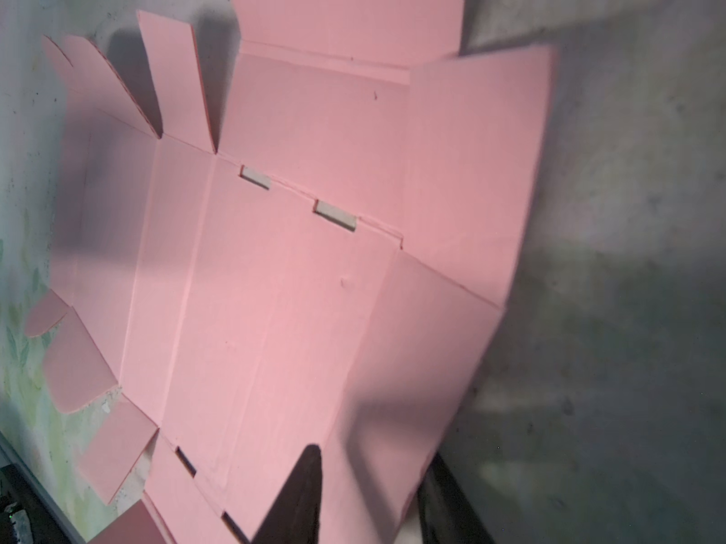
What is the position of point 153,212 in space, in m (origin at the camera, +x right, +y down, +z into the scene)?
(-0.114, -0.030, 0.169)

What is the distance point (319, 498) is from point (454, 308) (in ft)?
0.21

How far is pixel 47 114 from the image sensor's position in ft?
0.85

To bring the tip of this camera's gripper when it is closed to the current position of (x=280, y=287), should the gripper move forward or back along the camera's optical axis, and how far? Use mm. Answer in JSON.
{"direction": "forward", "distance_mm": 29}

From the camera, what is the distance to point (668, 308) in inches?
2.60

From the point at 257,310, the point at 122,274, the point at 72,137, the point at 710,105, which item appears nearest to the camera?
the point at 710,105

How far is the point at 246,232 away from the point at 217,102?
0.196 ft

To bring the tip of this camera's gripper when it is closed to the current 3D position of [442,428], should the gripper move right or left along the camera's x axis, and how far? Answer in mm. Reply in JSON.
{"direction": "right", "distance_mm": 21}

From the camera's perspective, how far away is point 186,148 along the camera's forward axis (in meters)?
0.15

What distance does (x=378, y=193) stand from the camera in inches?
3.86

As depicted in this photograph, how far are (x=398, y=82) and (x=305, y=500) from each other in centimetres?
10.9

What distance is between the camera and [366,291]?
0.10m

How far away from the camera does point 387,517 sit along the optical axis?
0.09 meters

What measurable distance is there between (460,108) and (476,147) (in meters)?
0.01

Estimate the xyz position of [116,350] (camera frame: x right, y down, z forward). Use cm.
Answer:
(-15.8, 4.7, 19.6)

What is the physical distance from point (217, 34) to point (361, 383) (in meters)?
0.15

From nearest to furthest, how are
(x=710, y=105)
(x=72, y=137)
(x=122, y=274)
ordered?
(x=710, y=105), (x=122, y=274), (x=72, y=137)

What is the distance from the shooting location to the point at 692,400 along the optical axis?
6.4 cm

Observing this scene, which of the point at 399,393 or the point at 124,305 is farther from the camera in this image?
the point at 124,305

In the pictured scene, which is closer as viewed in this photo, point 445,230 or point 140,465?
point 445,230

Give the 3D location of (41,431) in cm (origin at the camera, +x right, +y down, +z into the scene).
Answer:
(-32.1, 14.9, 30.2)

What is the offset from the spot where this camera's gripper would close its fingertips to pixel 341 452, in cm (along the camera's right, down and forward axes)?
(-0.7, 0.1, 0.6)

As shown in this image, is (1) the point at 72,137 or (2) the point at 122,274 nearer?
(2) the point at 122,274

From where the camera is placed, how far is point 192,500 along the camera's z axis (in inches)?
6.14

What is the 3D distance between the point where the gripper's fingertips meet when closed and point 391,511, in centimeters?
1.5

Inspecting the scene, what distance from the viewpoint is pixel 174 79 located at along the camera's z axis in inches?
5.49
